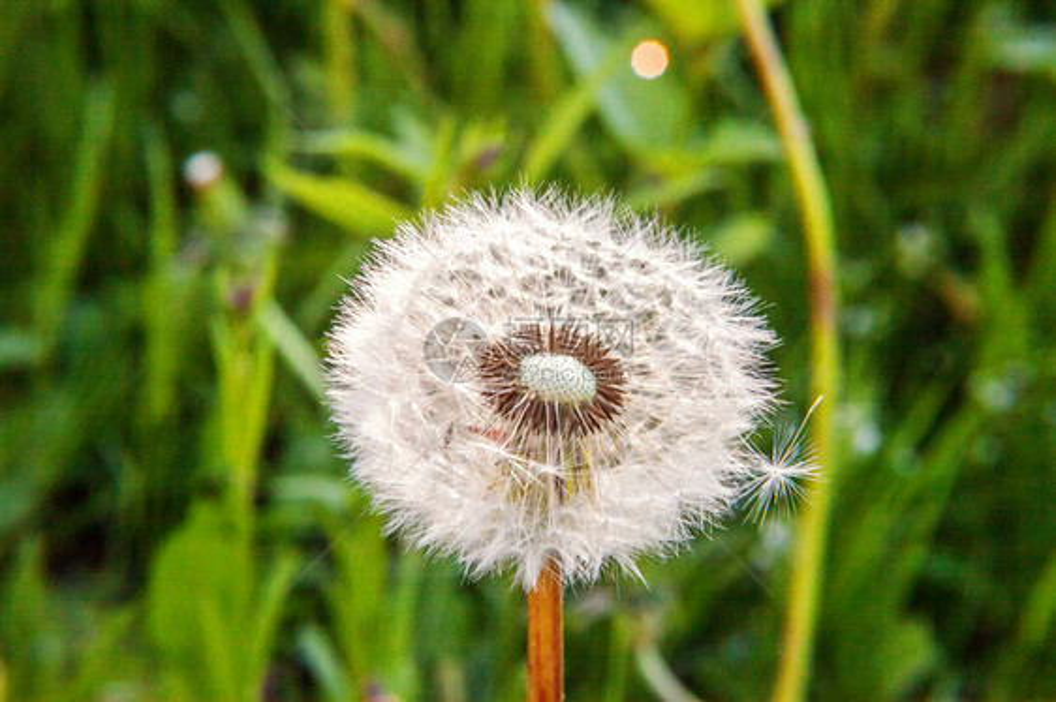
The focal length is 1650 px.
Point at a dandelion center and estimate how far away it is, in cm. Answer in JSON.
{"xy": [553, 381], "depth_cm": 15.3}
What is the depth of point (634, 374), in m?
0.174
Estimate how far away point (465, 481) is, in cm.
16.6
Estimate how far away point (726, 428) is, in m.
0.169
